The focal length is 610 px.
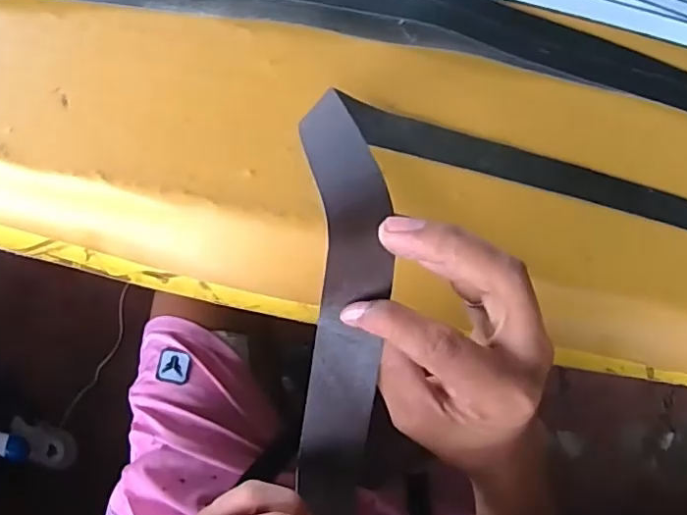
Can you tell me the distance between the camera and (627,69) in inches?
18.95

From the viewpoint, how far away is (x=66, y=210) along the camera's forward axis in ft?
1.333

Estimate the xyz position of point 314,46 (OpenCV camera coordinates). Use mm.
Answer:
(-21, -164, 450)

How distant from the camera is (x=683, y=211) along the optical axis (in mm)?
446

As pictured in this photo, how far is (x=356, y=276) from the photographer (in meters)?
0.255

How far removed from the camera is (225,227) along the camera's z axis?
1.350 feet

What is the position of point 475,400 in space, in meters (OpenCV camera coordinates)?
(0.055, 0.060, 0.242)

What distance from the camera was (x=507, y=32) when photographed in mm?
474

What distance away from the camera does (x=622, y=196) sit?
446mm

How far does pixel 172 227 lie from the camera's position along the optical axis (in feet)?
1.344

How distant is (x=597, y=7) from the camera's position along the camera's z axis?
48.7 cm

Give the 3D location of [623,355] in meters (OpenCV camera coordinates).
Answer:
(0.221, 0.080, 0.437)
